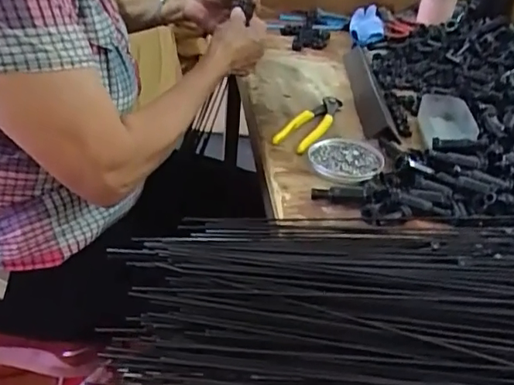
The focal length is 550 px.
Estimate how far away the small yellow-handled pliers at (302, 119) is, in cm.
76.5
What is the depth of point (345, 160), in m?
0.68
